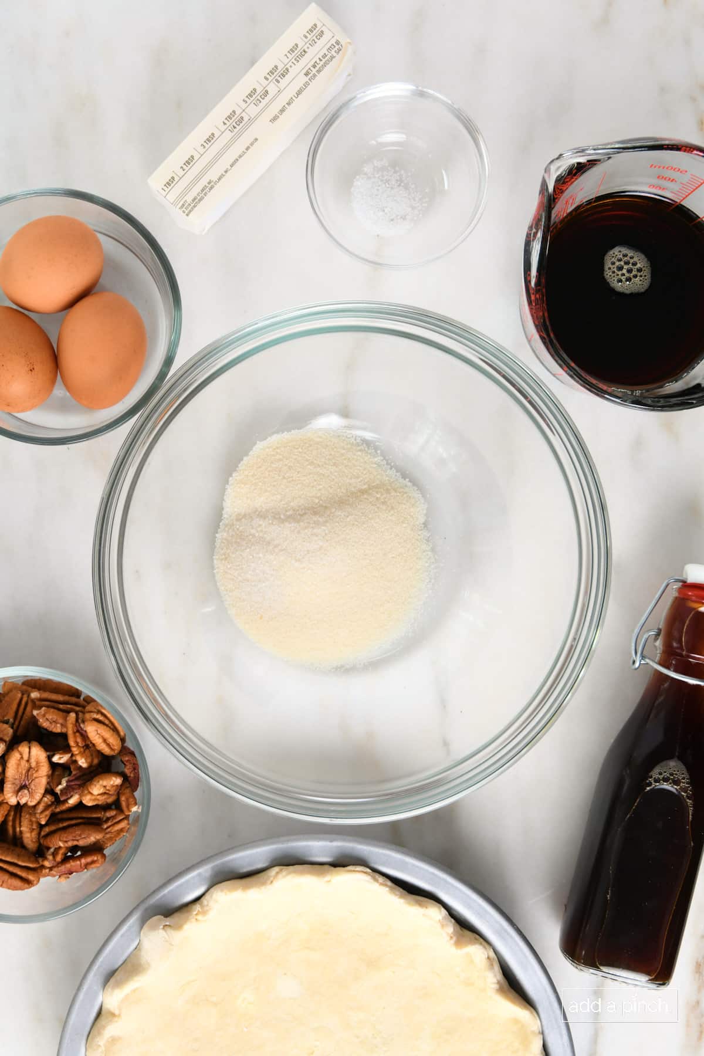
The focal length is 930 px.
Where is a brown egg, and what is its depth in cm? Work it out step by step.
Pixel: (101, 349)
Edge pixels: (93, 406), (110, 294)
Span in the image = √((110 − 93)² + (406 − 294)²) = 113 px
Real span ≈ 5.3 cm
Distance from the camera = focal length × real span ÷ span in the image = 930 × 5.3 ÷ 113 = 43.6 cm
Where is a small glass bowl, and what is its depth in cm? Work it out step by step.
Pixel: (397, 175)
Edge pixels: (376, 84), (418, 264)
Span in the image = √((418 − 376)² + (264 − 84)²) = 185 px
Real span ≈ 9.5 cm
Distance from the camera = focal length × real span ÷ span in the image = 930 × 9.5 ÷ 185 = 47.8 cm
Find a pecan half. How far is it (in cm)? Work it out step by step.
Pixel: (73, 828)
Edge pixels: (40, 836), (101, 822)
Span in the image = √((101 − 40)² + (836 − 822)²) = 63 px
Real span ≈ 3.0 cm
Distance from the camera = focal length × real span ÷ span in the image = 930 × 3.0 ÷ 63 = 44.3 cm
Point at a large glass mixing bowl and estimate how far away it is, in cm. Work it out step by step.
Pixel: (473, 603)
Edge pixels: (207, 776), (511, 358)
Span in the image = √((511 − 207)² + (776 − 358)²) = 517 px
Real span ≈ 26.1 cm
Distance from the camera = focal length × real span ÷ span in the image = 930 × 26.1 ÷ 517 = 46.9 cm
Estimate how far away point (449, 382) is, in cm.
46.7
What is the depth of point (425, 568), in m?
0.46
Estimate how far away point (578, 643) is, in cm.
45.3
